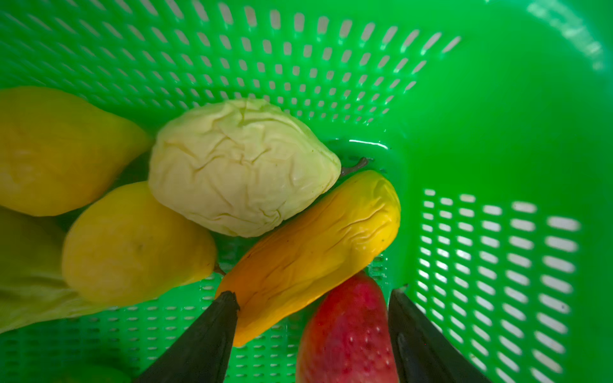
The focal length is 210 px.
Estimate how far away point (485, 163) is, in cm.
10.3
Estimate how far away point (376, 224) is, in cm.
10.9
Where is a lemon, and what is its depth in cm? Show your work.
Pixel: (132, 242)
Edges: (111, 191), (154, 298)
Apparent size = √((154 − 111)² + (298 − 191)²) = 115 px
Actual size ≈ 5.1 cm
Depth = focal length × actual size / apparent size = 210 × 5.1 / 115 = 9.3 cm
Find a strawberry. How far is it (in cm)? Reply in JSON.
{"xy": [345, 331], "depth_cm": 11.9}
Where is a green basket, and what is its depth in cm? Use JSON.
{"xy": [497, 132], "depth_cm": 9.3}
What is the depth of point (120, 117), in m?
0.120
